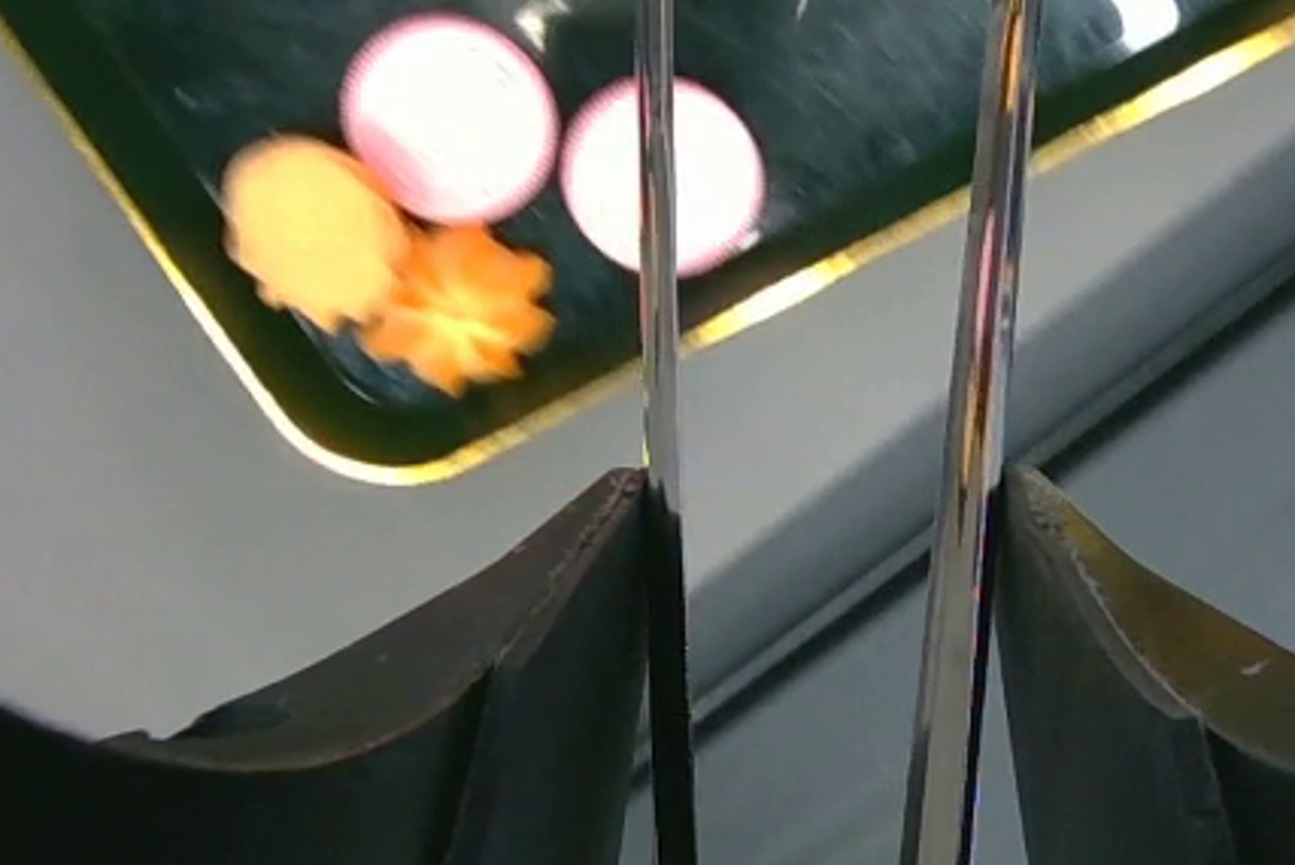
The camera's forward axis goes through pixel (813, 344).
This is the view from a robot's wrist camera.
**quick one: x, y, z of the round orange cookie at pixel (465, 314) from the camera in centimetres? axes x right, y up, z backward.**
(-8.0, 0.7, -27.2)

